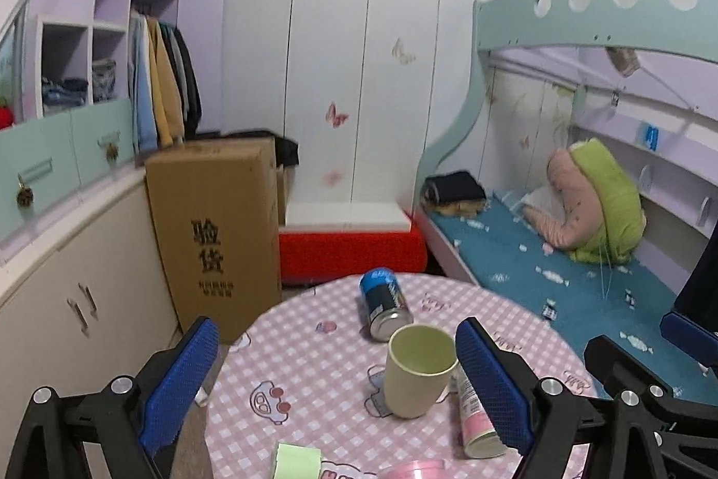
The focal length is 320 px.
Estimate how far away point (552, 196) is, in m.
1.413
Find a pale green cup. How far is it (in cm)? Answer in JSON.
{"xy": [418, 378], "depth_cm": 28.6}
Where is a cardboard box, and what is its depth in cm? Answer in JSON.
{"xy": [215, 230], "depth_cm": 106.5}
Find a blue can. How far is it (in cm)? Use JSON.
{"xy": [384, 304], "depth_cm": 44.6}
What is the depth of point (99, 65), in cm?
77.0
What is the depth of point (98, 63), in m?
0.766
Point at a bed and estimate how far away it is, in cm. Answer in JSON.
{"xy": [569, 271], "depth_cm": 113.9}
